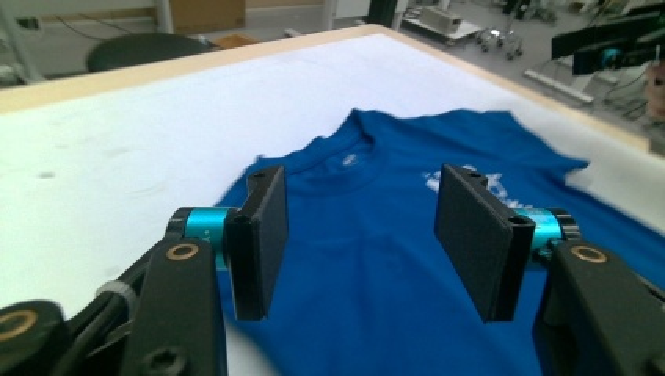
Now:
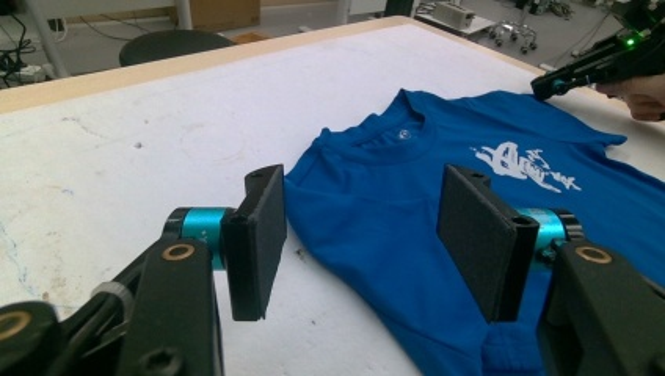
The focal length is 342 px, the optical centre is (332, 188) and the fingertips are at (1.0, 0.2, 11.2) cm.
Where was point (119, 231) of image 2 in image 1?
out of view
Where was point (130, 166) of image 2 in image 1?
[31, 200]
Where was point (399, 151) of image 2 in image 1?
[341, 180]
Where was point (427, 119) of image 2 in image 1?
[378, 142]
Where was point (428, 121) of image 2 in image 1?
[379, 144]
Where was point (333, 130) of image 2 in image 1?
[272, 156]
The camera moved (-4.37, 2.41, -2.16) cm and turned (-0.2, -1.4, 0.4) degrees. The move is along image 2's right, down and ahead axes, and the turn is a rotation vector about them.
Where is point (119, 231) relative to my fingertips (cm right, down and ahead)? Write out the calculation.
In image 1: out of view, so can't triangulate
Depth: about 20.1 cm
Right of the camera = (x - centre x) * depth / focal length = (119 - 332) * 20.1 / 342 = -12.5 cm
Down from the camera = (y - centre y) * depth / focal length = (231 - 188) * 20.1 / 342 = 2.5 cm
From the fingertips = (right, down, depth) - fingertips = (-12.5, 2.5, 20.1) - (1.0, 0.2, 11.2) = (-13.5, 2.3, 8.9) cm
Would closing now pinch that exact spot? no
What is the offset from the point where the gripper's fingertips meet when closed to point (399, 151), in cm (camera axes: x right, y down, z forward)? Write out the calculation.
In image 1: (341, 180)
Lens distortion: small
Corrected for the turn = (341, 180) rotated by (0.2, 1.4, -0.4) degrees = (349, 179)
Parallax in x = 349 - 399 = -50 px
Pixels from centre = 349 - 332 = 17 px
Depth = (focal length * move right - pixels from centre * move ahead) / parallax = (342 * (-4.37) - 17 * (-2.16)) / (-50) = (-1494.54 - (-36.72)) / (-50) = -1457.82 / (-50) = 29.2 cm
Right of the camera = (x - centre x) * depth / focal length = (399 - 332) * 29.2 / 342 = 5.7 cm
Down from the camera = (y - centre y) * depth / focal length = (151 - 188) * 29.2 / 342 = -3.2 cm
From the fingertips = (right, down, depth) - fingertips = (5.7, -3.2, 29.2) - (1.0, 0.2, 11.2) = (4.7, -3.4, 18.0) cm
Would closing now pinch that exact spot? no
